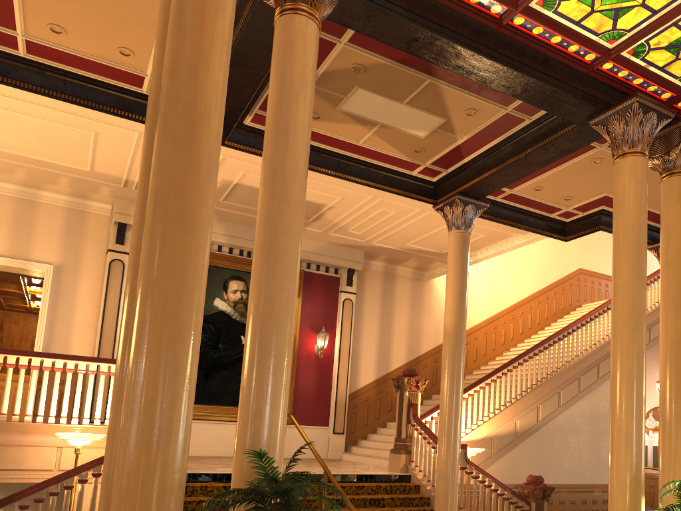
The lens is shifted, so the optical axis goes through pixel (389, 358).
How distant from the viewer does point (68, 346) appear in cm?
1083

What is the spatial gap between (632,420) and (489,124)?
13.6 feet

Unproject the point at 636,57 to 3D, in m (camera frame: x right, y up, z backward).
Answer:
(2.55, 3.12, -5.99)

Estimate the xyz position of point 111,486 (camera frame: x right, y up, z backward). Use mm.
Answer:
(-1684, -790, -3567)

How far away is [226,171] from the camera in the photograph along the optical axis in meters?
9.55

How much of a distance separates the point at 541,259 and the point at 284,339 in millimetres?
14180

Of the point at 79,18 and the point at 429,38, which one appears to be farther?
the point at 79,18

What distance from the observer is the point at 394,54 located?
6174 mm

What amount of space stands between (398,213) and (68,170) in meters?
5.77

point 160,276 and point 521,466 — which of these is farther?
point 521,466

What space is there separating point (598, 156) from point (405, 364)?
7359 millimetres

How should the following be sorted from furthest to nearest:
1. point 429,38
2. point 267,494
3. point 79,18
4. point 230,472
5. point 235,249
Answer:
point 235,249
point 230,472
point 79,18
point 429,38
point 267,494

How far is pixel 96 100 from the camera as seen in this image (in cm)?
699

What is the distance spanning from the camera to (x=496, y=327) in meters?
16.0

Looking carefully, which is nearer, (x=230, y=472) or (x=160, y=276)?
(x=160, y=276)

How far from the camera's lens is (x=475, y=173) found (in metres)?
8.52

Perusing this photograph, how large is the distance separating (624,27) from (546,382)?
7038mm

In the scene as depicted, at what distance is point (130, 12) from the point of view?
18.8ft

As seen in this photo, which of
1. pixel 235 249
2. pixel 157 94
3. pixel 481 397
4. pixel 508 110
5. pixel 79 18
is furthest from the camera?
pixel 235 249

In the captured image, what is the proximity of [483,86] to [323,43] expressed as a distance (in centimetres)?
188

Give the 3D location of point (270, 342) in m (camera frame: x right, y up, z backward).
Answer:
(-0.82, 0.11, -4.09)

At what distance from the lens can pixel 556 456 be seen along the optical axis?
11.6m

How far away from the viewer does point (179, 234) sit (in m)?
3.02
